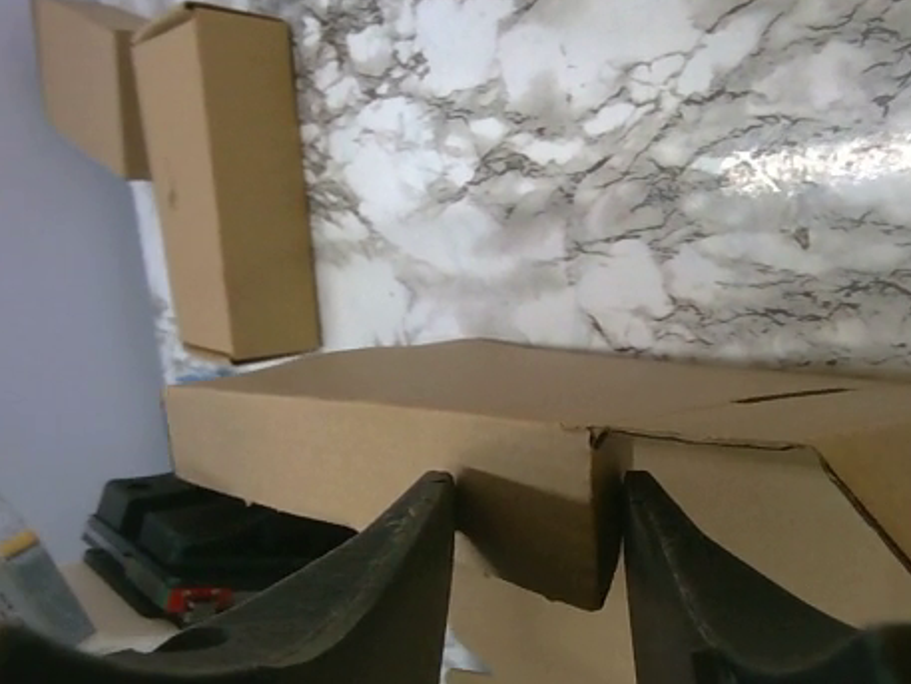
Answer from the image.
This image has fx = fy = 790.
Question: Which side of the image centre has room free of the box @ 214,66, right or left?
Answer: right

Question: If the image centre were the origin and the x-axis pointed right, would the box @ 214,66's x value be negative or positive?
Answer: negative

